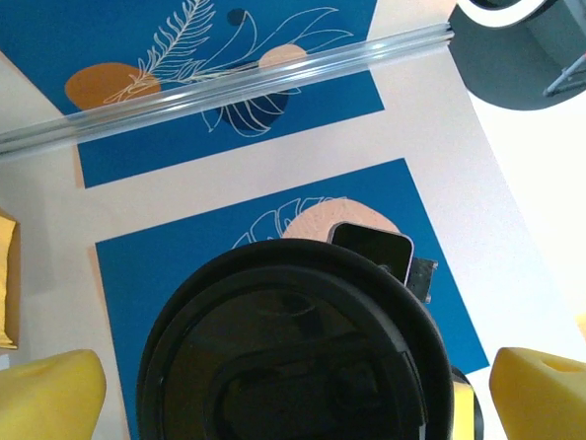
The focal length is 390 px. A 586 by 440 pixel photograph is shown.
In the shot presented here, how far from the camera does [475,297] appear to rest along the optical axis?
70.6cm

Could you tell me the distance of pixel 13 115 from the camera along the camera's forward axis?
27.23 inches

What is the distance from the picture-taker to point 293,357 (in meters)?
0.093

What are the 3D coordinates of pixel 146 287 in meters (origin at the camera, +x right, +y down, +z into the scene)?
(-0.262, 0.121, 0.689)

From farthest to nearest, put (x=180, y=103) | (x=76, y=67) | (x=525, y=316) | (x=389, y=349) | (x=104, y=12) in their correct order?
1. (x=180, y=103)
2. (x=525, y=316)
3. (x=76, y=67)
4. (x=104, y=12)
5. (x=389, y=349)

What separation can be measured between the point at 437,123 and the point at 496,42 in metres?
1.744

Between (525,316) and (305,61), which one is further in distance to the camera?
(305,61)

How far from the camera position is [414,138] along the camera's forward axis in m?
0.795

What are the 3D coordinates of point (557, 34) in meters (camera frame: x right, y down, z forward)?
(1.385, -0.972, 2.031)

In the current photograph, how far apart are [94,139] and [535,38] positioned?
7.810ft

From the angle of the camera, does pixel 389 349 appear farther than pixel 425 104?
No

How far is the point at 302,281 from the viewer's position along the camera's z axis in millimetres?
96

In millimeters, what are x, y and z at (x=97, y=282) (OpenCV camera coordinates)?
(-351, 112, 686)

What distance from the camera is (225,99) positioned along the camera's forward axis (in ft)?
2.608

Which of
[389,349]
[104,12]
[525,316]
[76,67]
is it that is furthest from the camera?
[525,316]

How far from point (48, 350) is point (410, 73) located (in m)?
0.880

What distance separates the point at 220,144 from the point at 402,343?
728 millimetres

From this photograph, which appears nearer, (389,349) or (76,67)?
(389,349)

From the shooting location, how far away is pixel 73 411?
83 mm

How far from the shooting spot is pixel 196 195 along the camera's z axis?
745 millimetres

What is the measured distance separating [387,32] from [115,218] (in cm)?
66.4

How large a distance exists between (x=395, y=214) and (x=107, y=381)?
23.25 inches

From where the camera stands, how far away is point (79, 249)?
702 millimetres
